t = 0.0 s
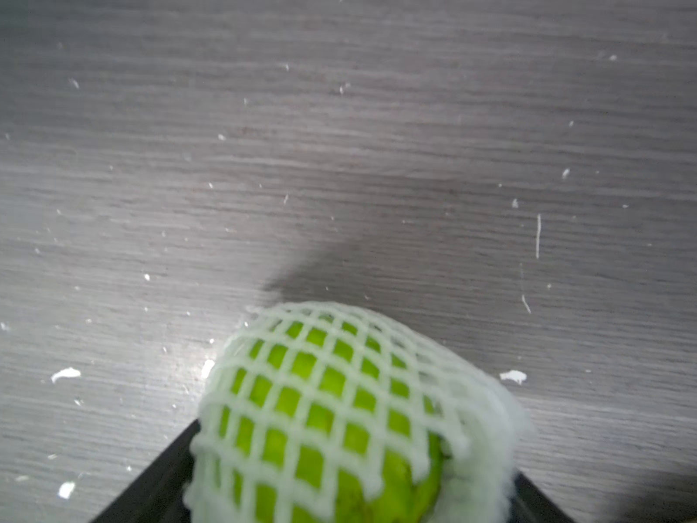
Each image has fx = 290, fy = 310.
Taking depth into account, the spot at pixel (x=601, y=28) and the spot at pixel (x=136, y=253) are 20.3cm apart.
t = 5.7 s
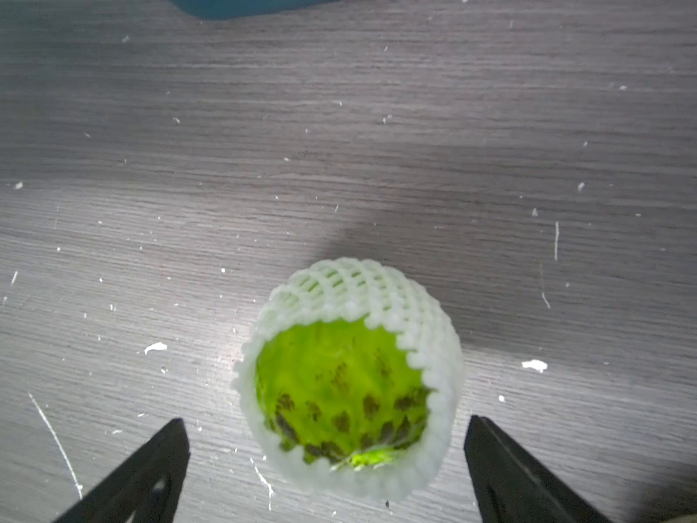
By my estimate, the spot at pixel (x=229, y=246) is 16.1cm from the camera.
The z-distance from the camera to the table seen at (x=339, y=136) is 14.9cm.
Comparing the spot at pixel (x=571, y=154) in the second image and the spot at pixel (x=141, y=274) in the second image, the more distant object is the spot at pixel (x=141, y=274) in the second image.
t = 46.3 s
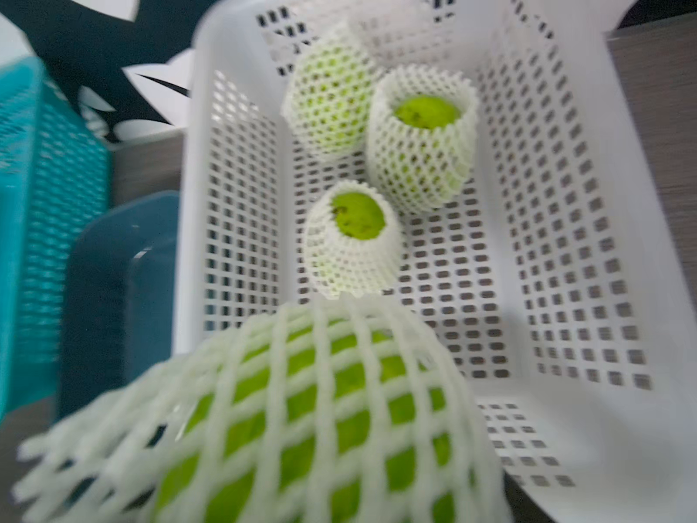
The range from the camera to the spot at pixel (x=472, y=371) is 23.3cm.
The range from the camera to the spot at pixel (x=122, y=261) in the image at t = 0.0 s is 12.9cm.
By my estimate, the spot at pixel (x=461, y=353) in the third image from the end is 12.7cm from the camera.
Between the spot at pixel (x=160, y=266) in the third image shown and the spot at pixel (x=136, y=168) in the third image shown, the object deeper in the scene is the spot at pixel (x=136, y=168) in the third image shown.
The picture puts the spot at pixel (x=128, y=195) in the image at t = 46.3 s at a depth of 36.3cm.
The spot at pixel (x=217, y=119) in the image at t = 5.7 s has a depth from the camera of 15.7cm.
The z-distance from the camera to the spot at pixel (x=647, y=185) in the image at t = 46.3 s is 15.0cm.
